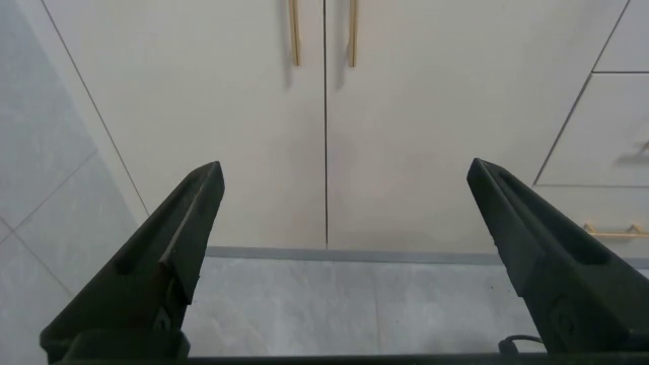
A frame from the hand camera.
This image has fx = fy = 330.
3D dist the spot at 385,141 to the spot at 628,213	586 millimeters
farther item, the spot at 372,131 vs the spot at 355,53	the spot at 372,131
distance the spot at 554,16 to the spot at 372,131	306 millimeters
